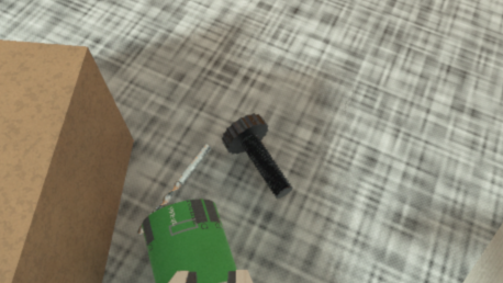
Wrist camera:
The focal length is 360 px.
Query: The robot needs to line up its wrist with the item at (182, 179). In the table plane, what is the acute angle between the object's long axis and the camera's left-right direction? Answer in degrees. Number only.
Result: 58
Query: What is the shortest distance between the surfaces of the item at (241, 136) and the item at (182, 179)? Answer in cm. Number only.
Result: 0.8
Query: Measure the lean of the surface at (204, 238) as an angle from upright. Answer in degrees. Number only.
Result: 63
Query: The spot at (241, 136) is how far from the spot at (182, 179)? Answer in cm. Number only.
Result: 3.6
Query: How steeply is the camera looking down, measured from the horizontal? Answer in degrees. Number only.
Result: 60
